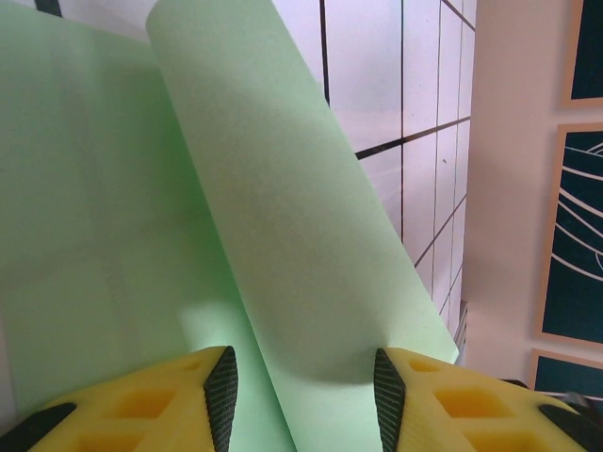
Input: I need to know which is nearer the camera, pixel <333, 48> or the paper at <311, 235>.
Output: the paper at <311, 235>
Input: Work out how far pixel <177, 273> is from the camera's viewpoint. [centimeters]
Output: 9.2 centimeters
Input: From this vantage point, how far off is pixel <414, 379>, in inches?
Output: 2.8 inches
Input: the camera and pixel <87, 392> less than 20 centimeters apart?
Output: yes
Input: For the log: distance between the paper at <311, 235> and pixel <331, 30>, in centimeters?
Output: 10.0 centimeters
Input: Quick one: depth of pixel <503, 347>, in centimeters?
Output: 62.4 centimeters
